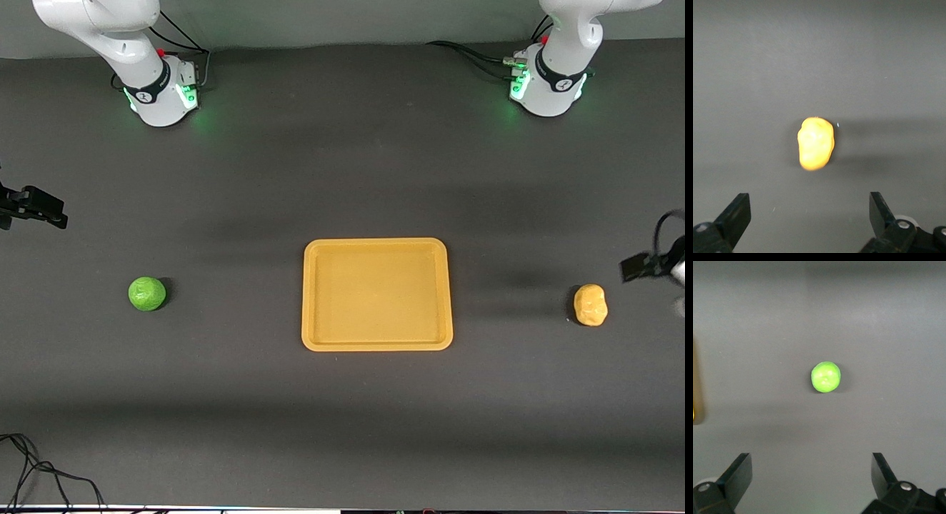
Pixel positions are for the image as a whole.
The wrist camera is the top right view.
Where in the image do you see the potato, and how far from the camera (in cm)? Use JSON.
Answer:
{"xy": [815, 143], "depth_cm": 33.4}

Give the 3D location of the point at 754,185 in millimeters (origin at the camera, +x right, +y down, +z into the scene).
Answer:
(-128, 117, 407)

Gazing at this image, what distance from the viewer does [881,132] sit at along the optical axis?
380 mm

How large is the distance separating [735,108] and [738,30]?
13.6 cm

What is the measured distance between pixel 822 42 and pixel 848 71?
0.067 meters

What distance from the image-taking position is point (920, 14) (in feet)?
1.118

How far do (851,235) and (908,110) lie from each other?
28.0cm

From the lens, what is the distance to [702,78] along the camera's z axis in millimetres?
370

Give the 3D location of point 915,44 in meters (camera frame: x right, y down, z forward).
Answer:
(0.167, -0.142, 0.350)

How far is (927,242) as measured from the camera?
9.7 centimetres

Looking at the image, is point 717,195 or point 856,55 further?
point 717,195

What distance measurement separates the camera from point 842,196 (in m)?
0.407

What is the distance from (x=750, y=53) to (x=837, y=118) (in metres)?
0.193

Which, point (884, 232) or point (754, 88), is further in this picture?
point (754, 88)

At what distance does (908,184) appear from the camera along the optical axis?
0.398m

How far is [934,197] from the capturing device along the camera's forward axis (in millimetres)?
401

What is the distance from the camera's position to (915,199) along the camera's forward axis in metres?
0.404

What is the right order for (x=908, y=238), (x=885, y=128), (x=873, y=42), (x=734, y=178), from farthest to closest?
(x=734, y=178), (x=885, y=128), (x=873, y=42), (x=908, y=238)
